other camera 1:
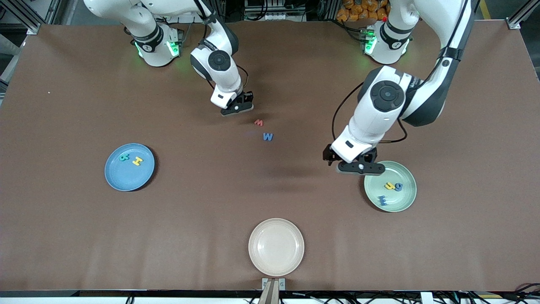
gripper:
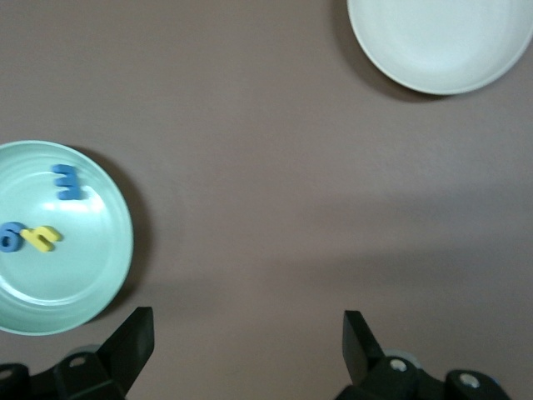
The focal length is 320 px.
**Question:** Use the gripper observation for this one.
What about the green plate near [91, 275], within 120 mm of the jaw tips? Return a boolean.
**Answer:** false

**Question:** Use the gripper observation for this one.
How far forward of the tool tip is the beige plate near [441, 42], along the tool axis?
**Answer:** 206 mm

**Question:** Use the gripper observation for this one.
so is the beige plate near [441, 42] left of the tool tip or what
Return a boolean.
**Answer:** false

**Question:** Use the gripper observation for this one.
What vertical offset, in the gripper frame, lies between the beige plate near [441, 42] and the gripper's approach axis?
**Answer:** up by 222 mm

